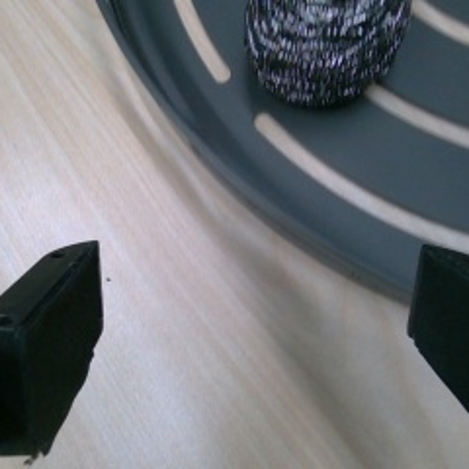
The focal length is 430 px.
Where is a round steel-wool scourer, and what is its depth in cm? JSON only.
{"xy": [323, 43], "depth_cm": 14.3}
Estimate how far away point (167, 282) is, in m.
0.175
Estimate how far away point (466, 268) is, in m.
0.081
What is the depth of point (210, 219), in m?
0.176
